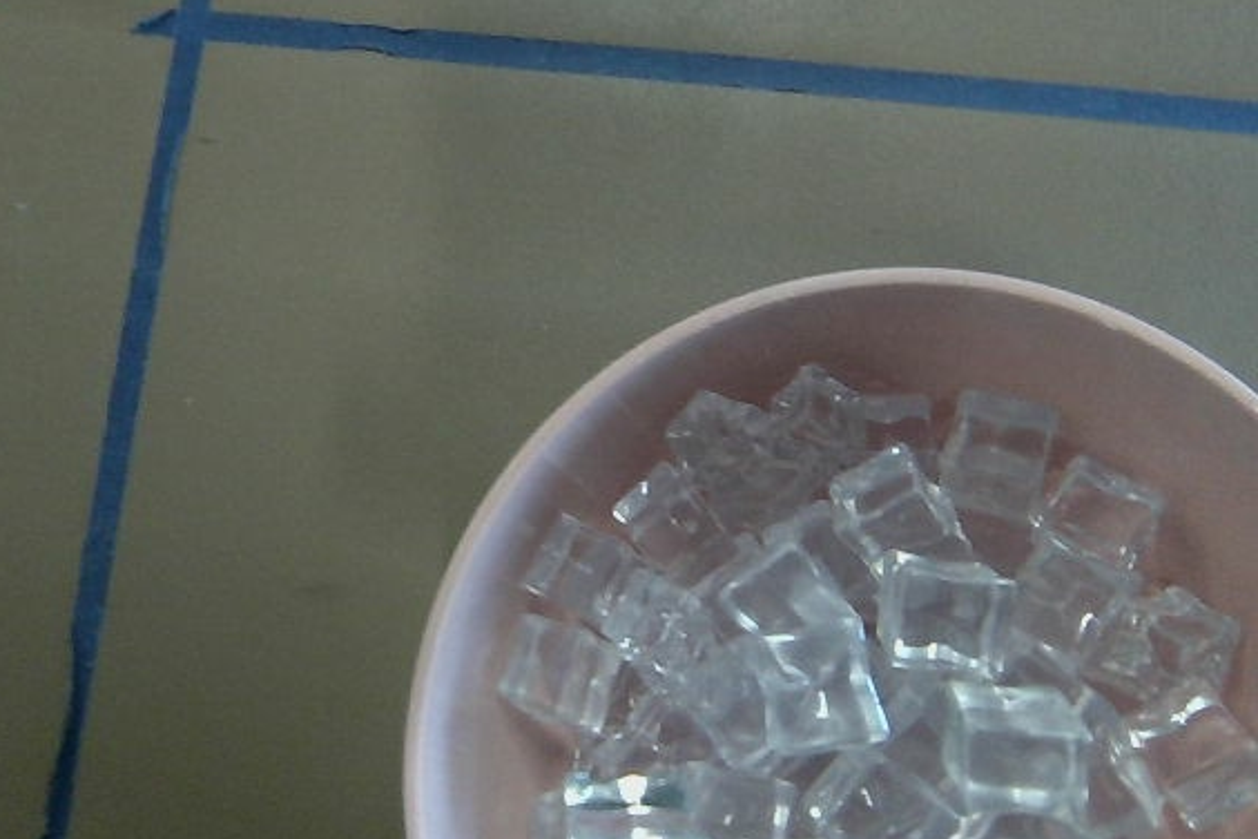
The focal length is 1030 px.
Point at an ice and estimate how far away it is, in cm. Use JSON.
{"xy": [1002, 434], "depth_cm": 25.3}
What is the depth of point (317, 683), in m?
0.309
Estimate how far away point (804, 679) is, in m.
0.221
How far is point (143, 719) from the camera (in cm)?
31.1
